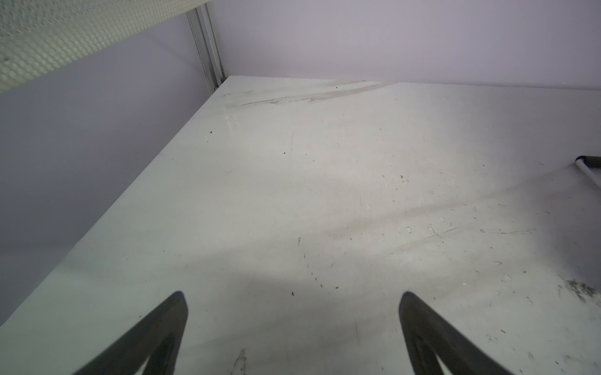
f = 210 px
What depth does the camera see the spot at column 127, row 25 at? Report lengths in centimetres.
Judging by eye, the spot at column 127, row 25 is 14 cm from the camera.

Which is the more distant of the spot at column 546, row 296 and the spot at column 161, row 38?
Of the spot at column 546, row 296 and the spot at column 161, row 38, the one with the larger depth is the spot at column 161, row 38.

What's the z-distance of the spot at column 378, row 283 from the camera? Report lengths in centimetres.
From the lens, the spot at column 378, row 283 is about 16 cm away.

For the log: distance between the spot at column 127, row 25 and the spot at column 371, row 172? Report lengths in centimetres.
Straight-line distance, the spot at column 127, row 25 to the spot at column 371, row 172: 23 cm.

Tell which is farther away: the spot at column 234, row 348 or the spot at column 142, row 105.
In terms of distance to the camera, between the spot at column 234, row 348 and the spot at column 142, row 105 the larger belongs to the spot at column 142, row 105.

